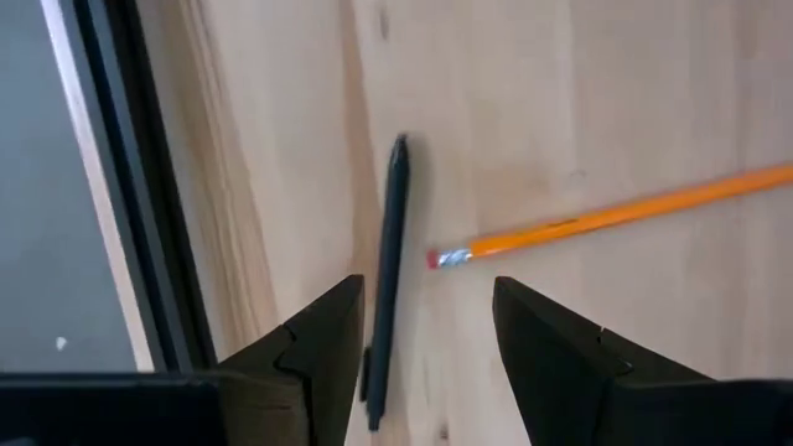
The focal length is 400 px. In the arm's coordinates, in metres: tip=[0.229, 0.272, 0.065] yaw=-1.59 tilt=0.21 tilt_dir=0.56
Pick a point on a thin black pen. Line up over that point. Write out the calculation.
Thin black pen: at (387, 268)
Going straight down, the gripper lands at: (441, 238)
Error right in the image ≈ -0.025 m
Error up in the image ≈ -0.013 m
Image right, in the arm's axes = (cos(yaw), sin(yaw)) = (cos(-1.59), sin(-1.59)) = (-0.019, -1.000)
Image up, in the arm's axes = (-sin(yaw), cos(yaw)) = (1.000, -0.019)
Move = error right × image right + error up × image up = -0.025 × (-0.019, -1.000) + (-0.013) × (1.000, -0.019) = (-0.013, 0.025) m
Target = tip + move = (0.229, 0.272) + (-0.013, 0.025) = (0.216, 0.297) m
Length of the move = √((-0.013)² + 0.025²) = 0.028 m
Lined up to begin with (within 0.02 m)? 0.028 ≥ 0.02, so no
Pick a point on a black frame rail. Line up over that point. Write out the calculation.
Black frame rail: at (141, 186)
Going straight down, the gripper lands at: (441, 238)
Error right in the image ≈ -0.135 m
Error up in the image ≈ 0.024 m
Image right, in the arm's axes = (cos(yaw), sin(yaw)) = (cos(-1.59), sin(-1.59)) = (-0.019, -1.000)
Image up, in the arm's axes = (-sin(yaw), cos(yaw)) = (1.000, -0.019)
Move = error right × image right + error up × image up = -0.135 × (-0.019, -1.000) + 0.024 × (1.000, -0.019) = (0.027, 0.135) m
Target = tip + move = (0.229, 0.272) + (0.027, 0.135) = (0.256, 0.407) m
Length of the move = √(0.027² + 0.135²) = 0.138 m
Lined up to begin with (within 0.02 m)? 0.138 ≥ 0.02, so no
